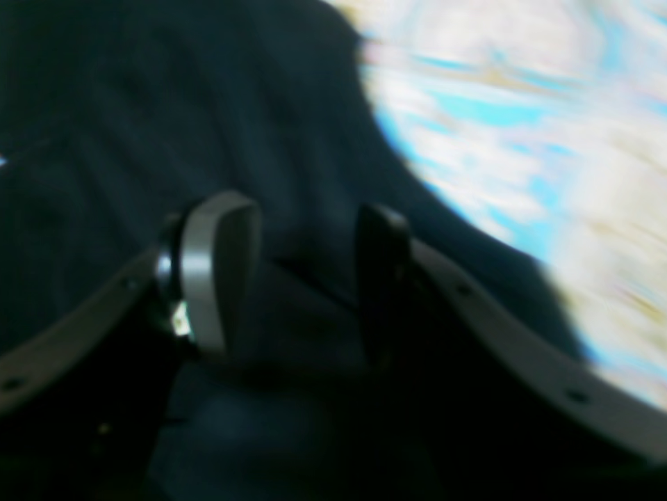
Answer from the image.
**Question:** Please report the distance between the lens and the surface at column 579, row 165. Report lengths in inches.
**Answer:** 7

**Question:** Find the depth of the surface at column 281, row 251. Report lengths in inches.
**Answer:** 9

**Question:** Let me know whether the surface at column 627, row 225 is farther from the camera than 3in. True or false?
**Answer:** True.

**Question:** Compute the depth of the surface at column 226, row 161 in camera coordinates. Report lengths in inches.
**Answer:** 10

